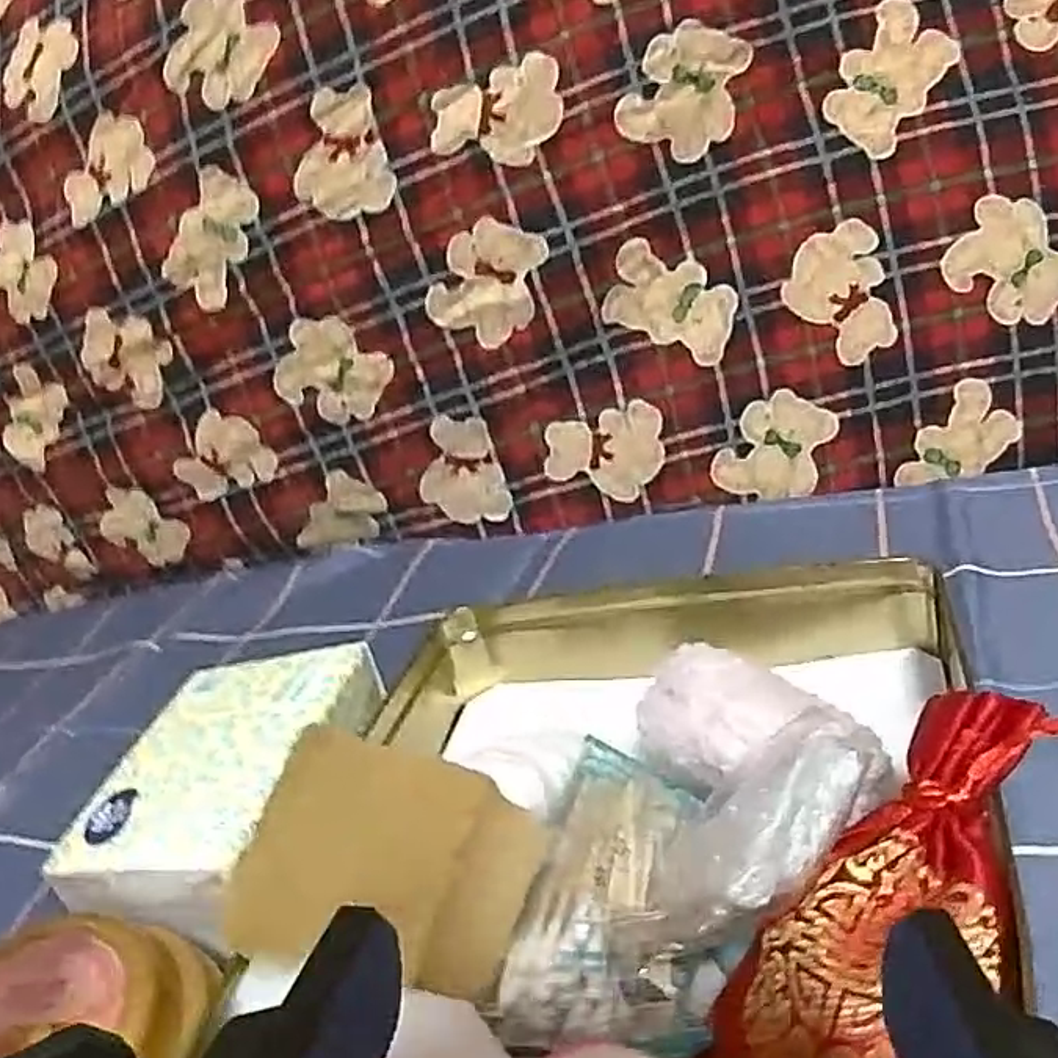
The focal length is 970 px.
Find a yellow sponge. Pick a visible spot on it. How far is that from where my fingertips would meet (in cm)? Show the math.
Where the fingertips would meet: pixel (645, 940), depth: about 12.9 cm
Yellow sponge: pixel (391, 833), depth: about 21.5 cm
Forward = object depth - fingertip depth = 21.5 - 12.9 = 8.6 cm
Right of the fingertips: about -5.8 cm
Down from the fingertips: about 0.0 cm
Total distance = sqrt(forward^2 + right^2 + down^2) = sqrt(8.6^2 + (-5.8)^2 + 0.0^2) = 10.4 cm
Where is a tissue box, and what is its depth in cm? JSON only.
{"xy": [220, 771], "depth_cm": 30.9}
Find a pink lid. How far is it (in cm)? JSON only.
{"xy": [61, 991], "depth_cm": 23.2}
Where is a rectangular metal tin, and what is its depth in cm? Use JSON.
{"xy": [455, 646], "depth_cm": 38.0}
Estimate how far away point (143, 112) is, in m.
0.43
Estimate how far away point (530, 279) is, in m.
0.49
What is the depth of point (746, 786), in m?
0.23
